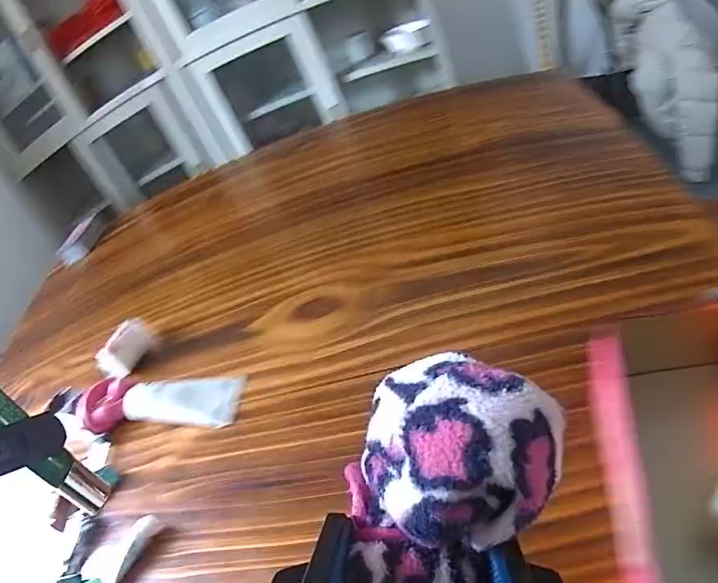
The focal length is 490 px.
camera-nearest of the container near column 621, row 464 and the surface at column 294, row 312 ... container near column 621, row 464
depth to the surface at column 426, row 496 (cm) ... 8.5
the surface at column 101, row 296 camera depth (cm) ... 63.1
closer one (the surface at column 197, row 405, the surface at column 461, row 16) ... surface at column 197, row 405
